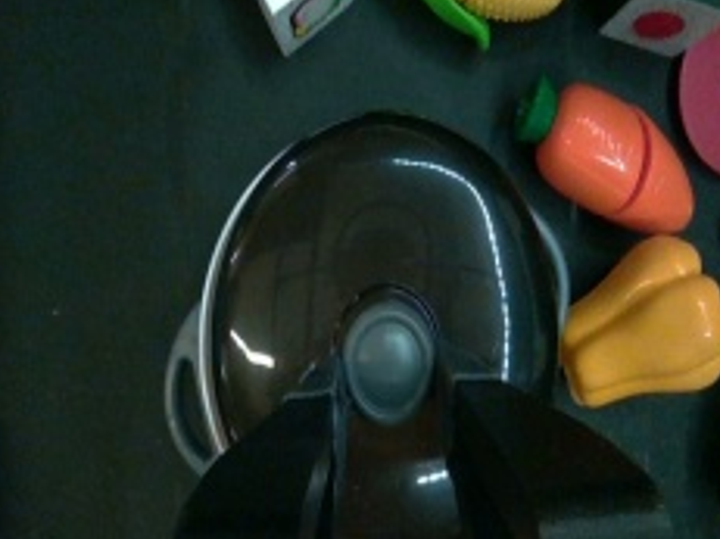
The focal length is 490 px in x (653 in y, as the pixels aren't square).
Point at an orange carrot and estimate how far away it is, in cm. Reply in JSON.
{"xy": [615, 160], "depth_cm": 20.5}
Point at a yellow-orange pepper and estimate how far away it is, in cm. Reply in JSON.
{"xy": [646, 316], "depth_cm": 19.3}
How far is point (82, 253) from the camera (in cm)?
23.3
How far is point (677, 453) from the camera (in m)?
0.246
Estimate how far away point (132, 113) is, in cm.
23.4
